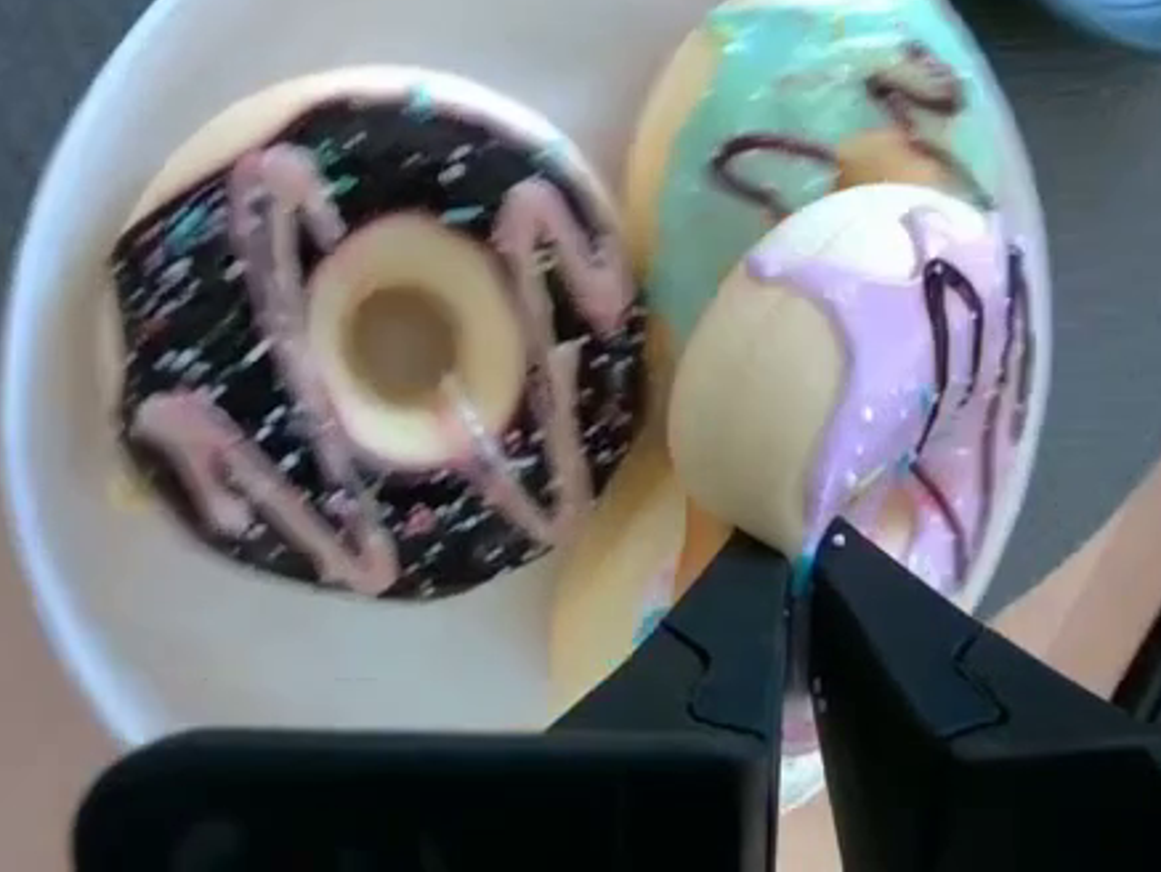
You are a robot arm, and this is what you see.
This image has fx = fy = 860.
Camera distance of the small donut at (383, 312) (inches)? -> 4.9 inches.
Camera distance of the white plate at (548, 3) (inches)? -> 5.8 inches.
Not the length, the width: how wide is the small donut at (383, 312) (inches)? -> 2.8 inches.
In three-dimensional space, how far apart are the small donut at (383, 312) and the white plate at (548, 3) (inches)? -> 2.5 inches.
